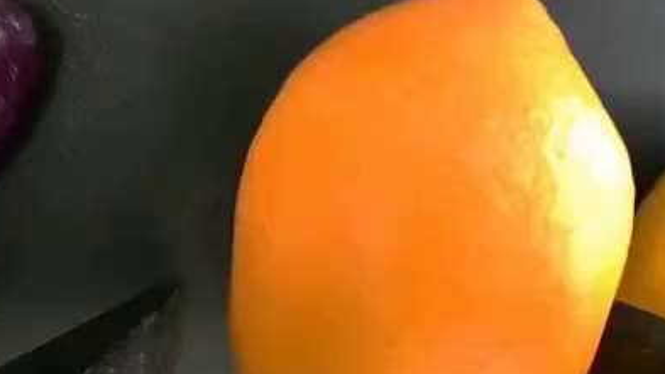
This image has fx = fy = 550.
**What is the depth value of the orange fruit seen at 432,241?
Options: 4.3 cm | 6.5 cm | 1.9 cm | 2.9 cm**
6.5 cm

**What is the depth value of the spot at 322,149?
Options: 6.9 cm | 4.2 cm**
6.9 cm

**What is the depth value of the spot at 164,258?
Options: 15.4 cm | 10.4 cm**
10.4 cm

